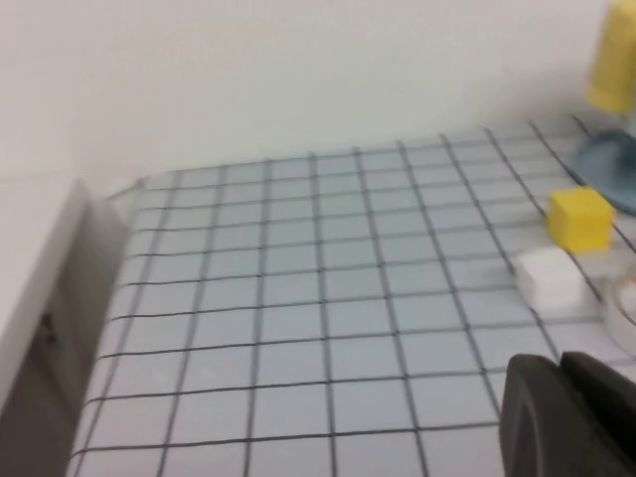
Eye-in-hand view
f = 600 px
Estimate the distance that separates the surface at x=6, y=115 and the surface at x=450, y=241. Answer in m.
Answer:
0.448 meters
Is it the case that the surface at x=105, y=194 is closer to the camera than the surface at x=450, y=241? Return a boolean.
Answer:
false
distance from camera to the surface at x=76, y=181? Answer in m.
Answer:
0.643 meters
How far would I have to move to get from the surface at x=105, y=194 to the surface at x=505, y=452 in a straight line? Answer in m.
Answer:
0.615 meters
How much is the distance from the surface at x=76, y=181 to the surface at x=93, y=190? Answer in m.
Answer:
0.021 meters
Does the camera see the surface at x=505, y=452 from a shorter distance than the surface at x=6, y=115? Return a boolean.
Answer:
true
